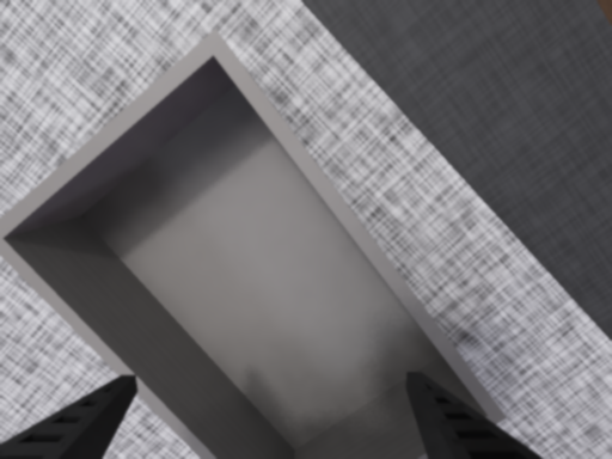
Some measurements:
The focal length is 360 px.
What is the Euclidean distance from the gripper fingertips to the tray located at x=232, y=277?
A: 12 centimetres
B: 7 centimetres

B

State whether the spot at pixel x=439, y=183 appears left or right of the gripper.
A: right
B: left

A

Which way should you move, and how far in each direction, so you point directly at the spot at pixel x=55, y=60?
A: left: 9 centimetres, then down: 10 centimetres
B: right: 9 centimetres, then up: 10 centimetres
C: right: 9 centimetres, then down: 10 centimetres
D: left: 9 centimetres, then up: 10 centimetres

D

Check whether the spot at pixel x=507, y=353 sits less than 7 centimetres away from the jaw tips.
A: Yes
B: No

B

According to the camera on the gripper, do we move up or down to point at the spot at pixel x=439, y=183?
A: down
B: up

B

